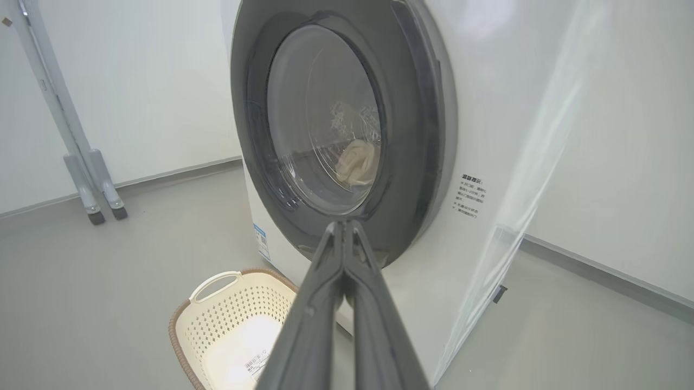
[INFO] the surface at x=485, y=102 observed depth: 237 mm.
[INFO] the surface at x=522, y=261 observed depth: 921 mm.
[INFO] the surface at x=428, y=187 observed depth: 283 mm.
